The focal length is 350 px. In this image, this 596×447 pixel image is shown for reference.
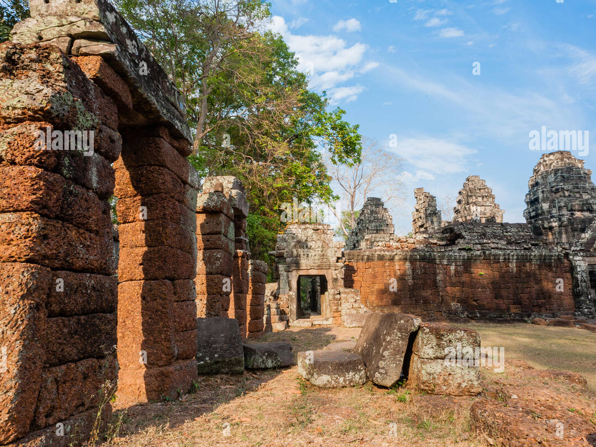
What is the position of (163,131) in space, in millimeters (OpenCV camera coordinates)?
(-1837, -1250, 4912)

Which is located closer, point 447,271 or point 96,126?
point 96,126

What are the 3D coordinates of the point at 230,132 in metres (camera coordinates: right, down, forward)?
(-3.95, -5.31, 20.95)

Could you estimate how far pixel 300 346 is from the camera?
8.80 metres

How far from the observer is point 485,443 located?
3.04 metres

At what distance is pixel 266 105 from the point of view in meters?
17.4

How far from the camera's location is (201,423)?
357 cm

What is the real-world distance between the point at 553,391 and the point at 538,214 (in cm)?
2284

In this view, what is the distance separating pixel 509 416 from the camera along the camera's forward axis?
10.2 feet

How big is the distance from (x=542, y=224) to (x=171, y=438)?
26.2 metres

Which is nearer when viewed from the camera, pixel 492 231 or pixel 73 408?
pixel 73 408

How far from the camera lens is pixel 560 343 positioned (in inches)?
385

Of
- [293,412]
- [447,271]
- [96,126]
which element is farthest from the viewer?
[447,271]

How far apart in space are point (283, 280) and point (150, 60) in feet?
39.3

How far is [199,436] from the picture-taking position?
3.23 meters

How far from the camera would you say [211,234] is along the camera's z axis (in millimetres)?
7470

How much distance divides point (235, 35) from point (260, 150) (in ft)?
19.3

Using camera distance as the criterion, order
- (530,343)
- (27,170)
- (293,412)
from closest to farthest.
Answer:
1. (27,170)
2. (293,412)
3. (530,343)

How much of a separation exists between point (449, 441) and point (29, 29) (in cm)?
582

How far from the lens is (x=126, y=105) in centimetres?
403

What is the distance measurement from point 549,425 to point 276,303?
1223 centimetres

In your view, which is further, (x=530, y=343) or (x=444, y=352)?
(x=530, y=343)

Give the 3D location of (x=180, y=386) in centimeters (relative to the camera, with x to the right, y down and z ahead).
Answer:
(-153, 214, 455)
